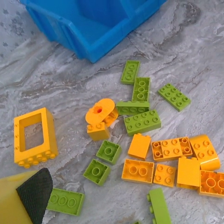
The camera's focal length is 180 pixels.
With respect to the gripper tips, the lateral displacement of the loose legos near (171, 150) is 0.06m to the right.
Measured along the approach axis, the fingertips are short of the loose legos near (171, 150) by 0.18m.
